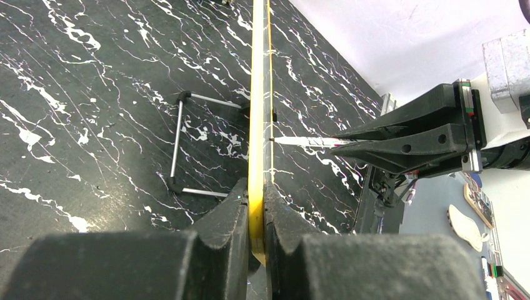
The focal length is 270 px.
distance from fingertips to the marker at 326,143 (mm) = 164
